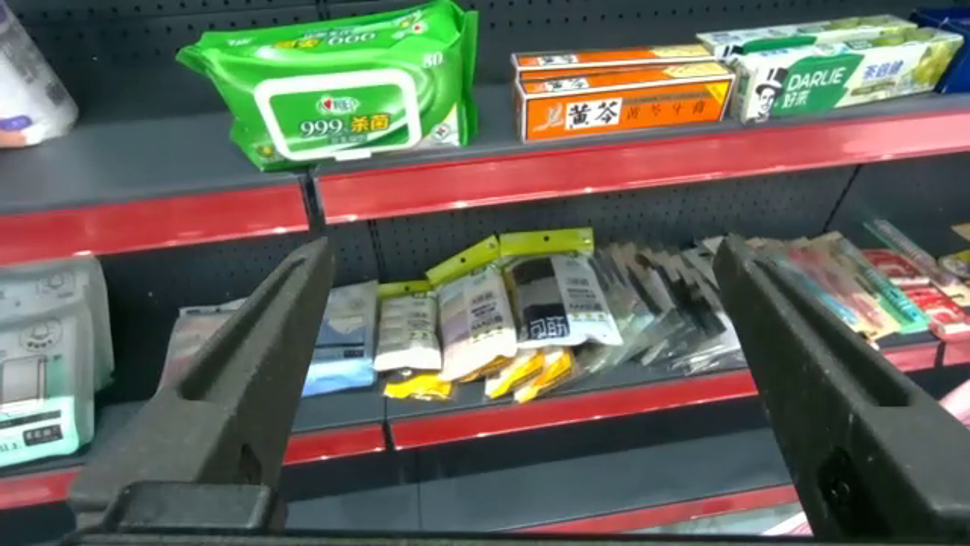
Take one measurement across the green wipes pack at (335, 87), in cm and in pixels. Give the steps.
True span ≈ 18.7 cm
Endpoints: (226, 102), (473, 69)
Span in pixels = √((473 − 226)² + (102 − 69)²) = 249 px
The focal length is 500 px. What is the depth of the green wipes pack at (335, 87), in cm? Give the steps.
Distance = focal length × true span ÷ span in pixels = 500 × 18.7 ÷ 249 = 37.6 cm
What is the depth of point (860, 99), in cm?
47.4
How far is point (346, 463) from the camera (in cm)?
100.2
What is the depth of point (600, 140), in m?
0.435
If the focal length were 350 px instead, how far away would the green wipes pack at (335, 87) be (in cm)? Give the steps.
Distance = focal length × true span ÷ span in pixels = 350 × 18.7 ÷ 249 = 26.3 cm
